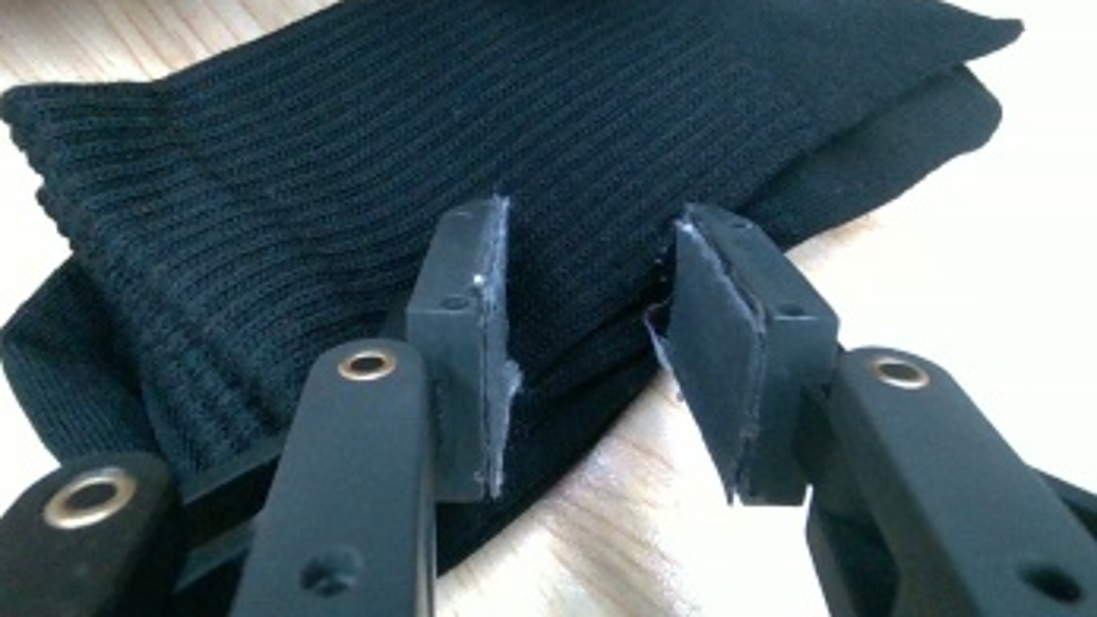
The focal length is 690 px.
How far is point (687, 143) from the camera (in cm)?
11.2
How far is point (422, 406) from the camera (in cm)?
6.2
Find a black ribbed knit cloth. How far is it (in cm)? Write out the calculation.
Pixel: (554, 87)
Edges: (22, 404), (999, 46)
Size in pixels = sqrt((999 - 22)^2 + (404 - 46)^2) = 1041 px
Actual size ≈ 17.4 cm
Depth = focal length * actual size / size in pixels = 690 * 17.4 / 1041 = 11.5 cm
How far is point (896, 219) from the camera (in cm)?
12.5
